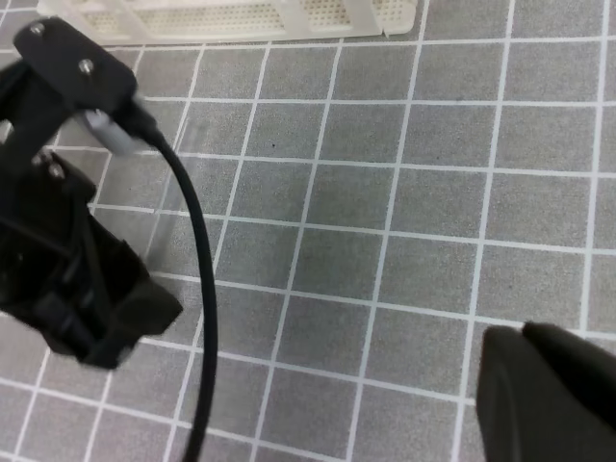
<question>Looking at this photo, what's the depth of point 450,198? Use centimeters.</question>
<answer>~30.0 centimeters</answer>
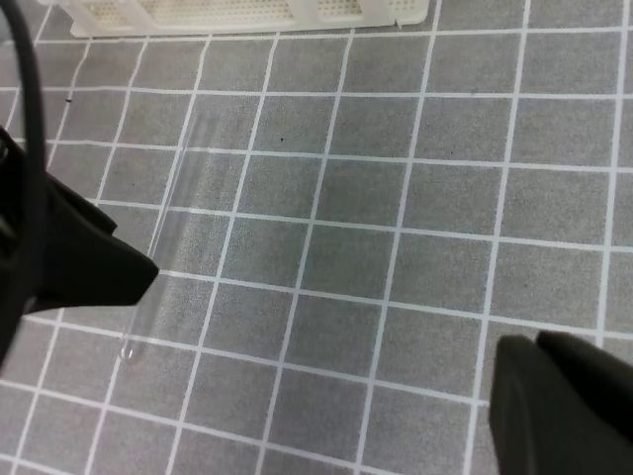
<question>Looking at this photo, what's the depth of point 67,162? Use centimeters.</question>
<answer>~38.7 centimeters</answer>
